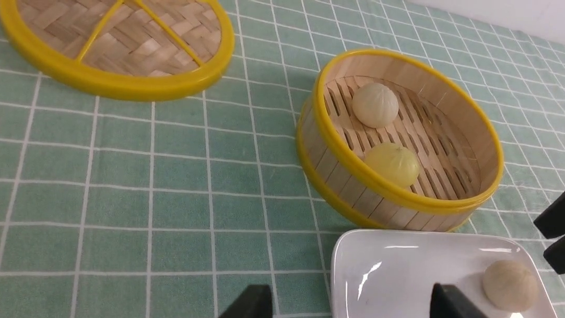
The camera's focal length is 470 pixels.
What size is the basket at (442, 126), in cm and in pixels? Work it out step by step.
Real span ≈ 19.9 cm
Edges: (312, 90), (480, 204)
Apparent span = sqrt((480 - 312)^2 + (204 - 90)^2) = 203 px
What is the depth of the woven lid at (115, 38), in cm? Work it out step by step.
Real span ≈ 17.4 cm
Edges: (39, 38), (220, 38)
Apparent span = 220 - 39 = 181 px
Distance from the camera = focal length * real span / apparent span = 470 * 17.4 / 181 = 45.2 cm
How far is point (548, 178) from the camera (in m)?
0.650
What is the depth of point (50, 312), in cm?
32.1
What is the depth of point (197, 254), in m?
0.387
